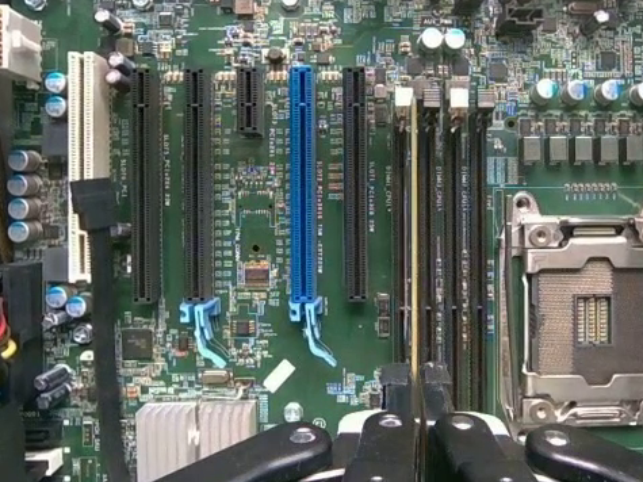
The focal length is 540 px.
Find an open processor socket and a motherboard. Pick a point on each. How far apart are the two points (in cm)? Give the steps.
Open processor socket: pixel (593, 321), depth ≈ 21.6 cm
Motherboard: pixel (267, 180), depth ≈ 21.4 cm
Gap across the image ≈ 14.4 cm
Depth gap = 21.6 − 21.4 = 0.2 cm
Straight-line distance = √(gap across the image² + depth gap²) = √(14.4² + 0.2²) = 14.4 cm
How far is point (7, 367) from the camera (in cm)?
17.6
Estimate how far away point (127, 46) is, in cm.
21.0
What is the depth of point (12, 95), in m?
0.210
